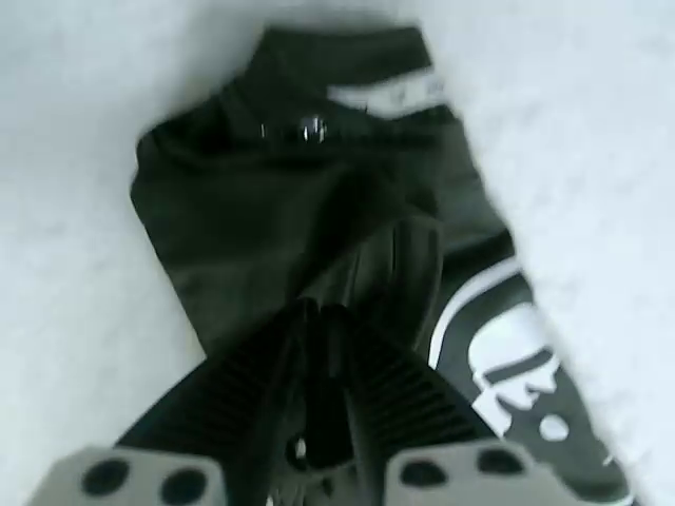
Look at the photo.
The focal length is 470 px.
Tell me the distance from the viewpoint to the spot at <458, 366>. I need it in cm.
About 19.0 cm from the camera.
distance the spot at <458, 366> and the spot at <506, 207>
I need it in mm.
They're about 66 mm apart.
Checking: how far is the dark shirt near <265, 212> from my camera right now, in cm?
Approximately 15.8 cm.
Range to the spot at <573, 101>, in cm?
Close to 17.6 cm.
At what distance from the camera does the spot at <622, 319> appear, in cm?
Its depth is about 19.9 cm.
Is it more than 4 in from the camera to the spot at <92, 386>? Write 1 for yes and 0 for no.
1
